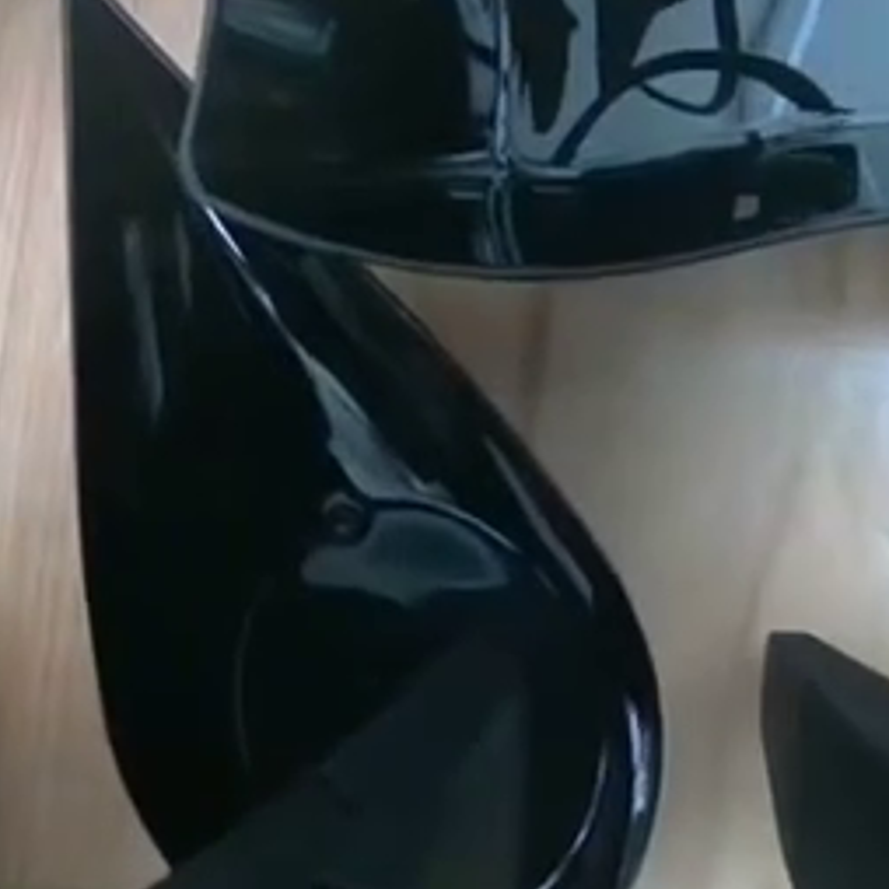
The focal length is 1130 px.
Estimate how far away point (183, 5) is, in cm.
12.0
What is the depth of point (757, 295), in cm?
11.3
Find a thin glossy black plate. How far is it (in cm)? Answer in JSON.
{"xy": [586, 57], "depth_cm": 10.0}
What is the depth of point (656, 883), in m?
0.113
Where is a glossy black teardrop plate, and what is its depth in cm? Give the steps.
Location: (330, 516)
Opposite edges: (92, 636), (454, 365)
Span in pixels = √((454 - 92)² + (636 - 365)²) = 452 px
Real span ≈ 4.4 cm
Distance from the camera = focal length · real span / span in pixels = 1130 · 4.4 / 452 = 11.0 cm
